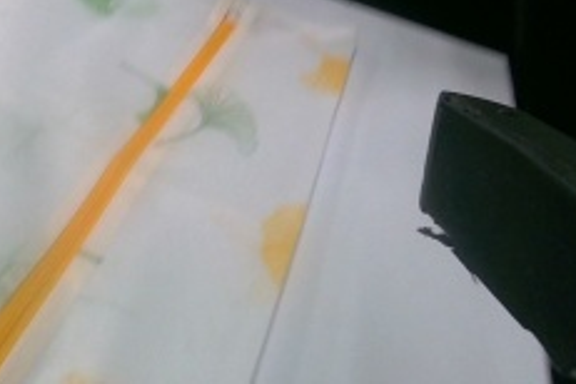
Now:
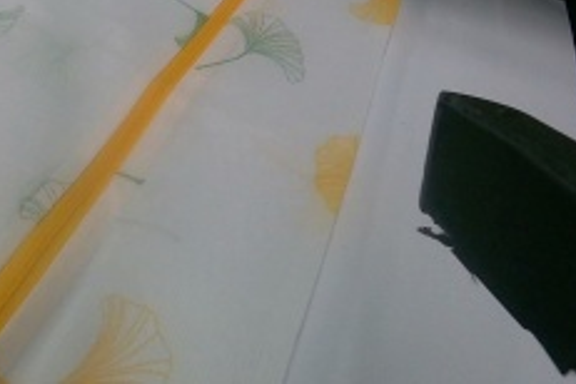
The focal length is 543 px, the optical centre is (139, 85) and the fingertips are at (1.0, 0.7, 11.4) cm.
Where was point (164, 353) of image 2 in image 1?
out of view
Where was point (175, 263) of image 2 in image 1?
[131, 339]
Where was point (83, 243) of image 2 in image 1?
[45, 323]
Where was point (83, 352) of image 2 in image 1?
out of view
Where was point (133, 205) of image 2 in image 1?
[93, 284]
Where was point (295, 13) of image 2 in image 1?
[250, 84]
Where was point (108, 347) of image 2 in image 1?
out of view
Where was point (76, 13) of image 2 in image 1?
[43, 93]
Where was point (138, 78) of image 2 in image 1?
[100, 157]
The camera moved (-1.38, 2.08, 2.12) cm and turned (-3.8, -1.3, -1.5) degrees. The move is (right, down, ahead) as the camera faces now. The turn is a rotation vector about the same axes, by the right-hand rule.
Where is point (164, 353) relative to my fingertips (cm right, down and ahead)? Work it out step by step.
Match in image 1: out of view, so can't triangulate
Estimated depth ≈ 16.8 cm
Right of the camera = (x - centre x) · depth / focal length = (164 - 139) · 16.8 / 543 = 0.8 cm
Down from the camera = (y - centre y) · depth / focal length = (353 - 85) · 16.8 / 543 = 8.3 cm
From the fingertips = (right, down, depth) - fingertips = (0.8, 8.3, 16.8) - (1.0, 0.7, 11.4) = (-0.2, 7.6, 5.4) cm
Between the fingers? no
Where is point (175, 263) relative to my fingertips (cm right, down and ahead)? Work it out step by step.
Match in image 1: (131, 339)
Lens distortion: small
Corrected for the turn = (131, 339) rotated by (3.8, 1.3, 1.5) degrees = (137, 296)
Parallax in x = 137 - 175 = -38 px
Pixels from centre = 137 - 139 = -2 px
Depth = (focal length · move right - pixels from centre · move ahead) / parallax = (543 · (-1.38) - (-2) · 2.12) / (-38) = (-749.34 - (-4.24)) / (-38) = -745.1 / (-38) = 19.6 cm
Right of the camera = (x - centre x) · depth / focal length = (175 - 139) · 19.6 / 543 = 1.3 cm
Down from the camera = (y - centre y) · depth / focal length = (263 - 85) · 19.6 / 543 = 6.4 cm
From the fingertips = (right, down, depth) - fingertips = (1.3, 6.4, 19.6) - (1.0, 0.7, 11.4) = (0.3, 5.7, 8.2) cm
Between the fingers? no
